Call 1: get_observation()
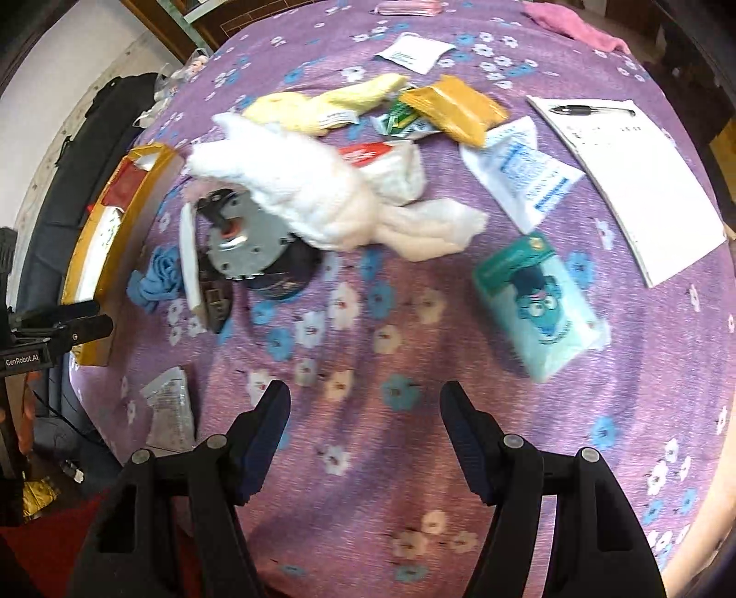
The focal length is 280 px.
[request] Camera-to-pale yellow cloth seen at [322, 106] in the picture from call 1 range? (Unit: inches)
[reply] 7.3
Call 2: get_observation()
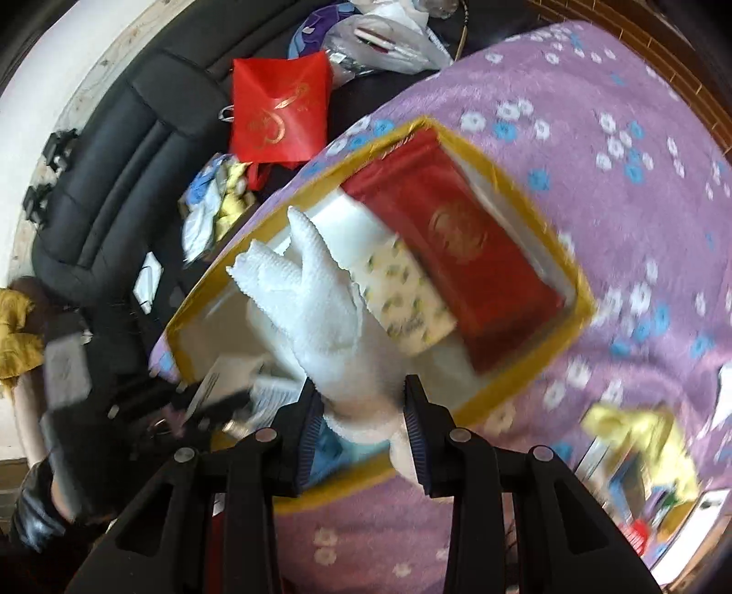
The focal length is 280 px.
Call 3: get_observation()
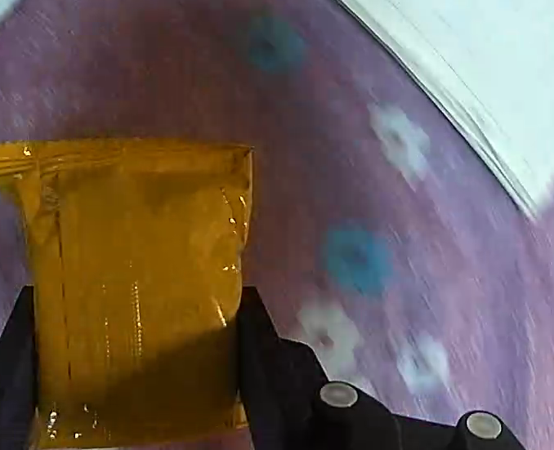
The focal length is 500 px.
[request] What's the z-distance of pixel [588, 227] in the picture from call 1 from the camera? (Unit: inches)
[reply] 5.5
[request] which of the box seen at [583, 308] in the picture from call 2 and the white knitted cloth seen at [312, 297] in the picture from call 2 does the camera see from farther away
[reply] box
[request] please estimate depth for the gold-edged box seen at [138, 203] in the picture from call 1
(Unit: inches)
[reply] 9.3
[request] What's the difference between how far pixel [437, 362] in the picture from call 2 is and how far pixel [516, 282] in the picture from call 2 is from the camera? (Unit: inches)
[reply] 1.1
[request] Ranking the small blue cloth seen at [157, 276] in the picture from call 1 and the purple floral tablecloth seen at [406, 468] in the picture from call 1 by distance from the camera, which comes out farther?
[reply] small blue cloth
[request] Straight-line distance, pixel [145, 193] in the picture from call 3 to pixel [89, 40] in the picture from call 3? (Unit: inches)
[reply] 3.4
